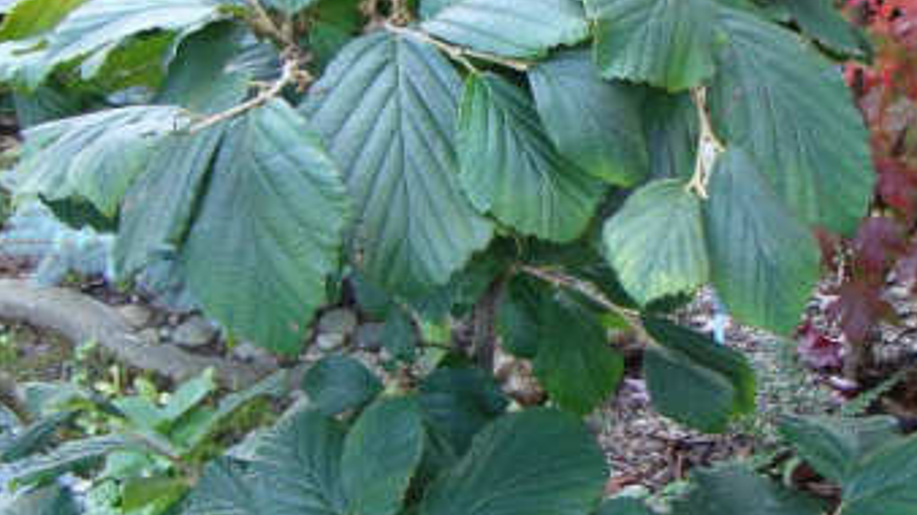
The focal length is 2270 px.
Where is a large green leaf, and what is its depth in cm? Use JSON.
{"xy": [397, 161], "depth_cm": 97.6}
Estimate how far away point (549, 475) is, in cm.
108.0
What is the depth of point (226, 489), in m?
1.174
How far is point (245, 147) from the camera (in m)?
0.954
